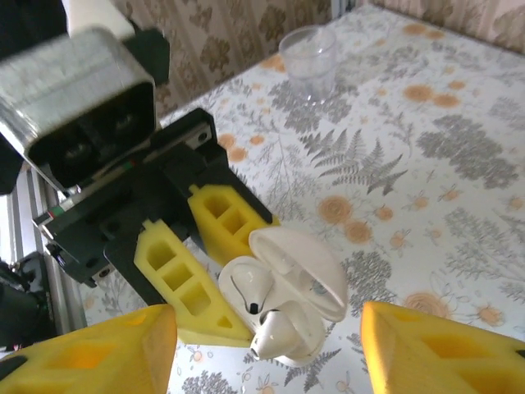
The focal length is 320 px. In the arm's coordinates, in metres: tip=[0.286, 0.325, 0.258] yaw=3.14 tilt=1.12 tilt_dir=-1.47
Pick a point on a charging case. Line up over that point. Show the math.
Charging case: at (308, 289)
Spot straight below the gripper: (283, 341)
Gap right in the image ≈ 0.011 m
Gap up in the image ≈ 0.017 m
Image right, in the arm's axes = (cos(yaw), sin(yaw)) = (cos(3.14), sin(3.14)) = (-1.000, 0.002)
Image up, in the arm's axes = (-sin(yaw), cos(yaw)) = (-0.002, -1.000)
Move = gap right × image right + gap up × image up = 0.011 × (-1.000, 0.002) + 0.017 × (-0.002, -1.000) = (-0.011, -0.017) m
New position = tip + move = (0.286, 0.325) + (-0.011, -0.017) = (0.275, 0.308) m
Length of the move = √((-0.011)² + (-0.017)²) = 0.02025 m
Lined up before moving (within 0.02 m)? 0.02025 ≥ 0.02, so no
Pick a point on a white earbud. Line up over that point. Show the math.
White earbud: at (252, 281)
Spot straight below the gripper: (283, 341)
Gap right in the image ≈ -0.010 m
Gap up in the image ≈ 0.022 m
Image right, in the arm's axes = (cos(yaw), sin(yaw)) = (cos(3.14), sin(3.14)) = (-1.000, 0.002)
Image up, in the arm's axes = (-sin(yaw), cos(yaw)) = (-0.002, -1.000)
Move = gap right × image right + gap up × image up = -0.010 × (-1.000, 0.002) + 0.022 × (-0.002, -1.000) = (0.010, -0.022) m
New position = tip + move = (0.286, 0.325) + (0.010, -0.022) = (0.296, 0.303) m
Length of the move = √(0.010² + (-0.022)²) = 0.024 m
Lined up before moving (within 0.02 m)? 0.024 ≥ 0.02, so no
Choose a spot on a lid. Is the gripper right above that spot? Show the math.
Lid: at (296, 256)
Spot straight below the gripper: (283, 341)
Gap right in the image ≈ 0.009 m
Gap up in the image ≈ 0.025 m
Image right, in the arm's axes = (cos(yaw), sin(yaw)) = (cos(3.14), sin(3.14)) = (-1.000, 0.002)
Image up, in the arm's axes = (-sin(yaw), cos(yaw)) = (-0.002, -1.000)
Move = gap right × image right + gap up × image up = 0.009 × (-1.000, 0.002) + 0.025 × (-0.002, -1.000) = (-0.009, -0.025) m
New position = tip + move = (0.286, 0.325) + (-0.009, -0.025) = (0.277, 0.300) m
Length of the move = √((-0.009)² + (-0.025)²) = 0.027 m
Lined up (within 0.02 m)? 0.027 ≥ 0.02, so no
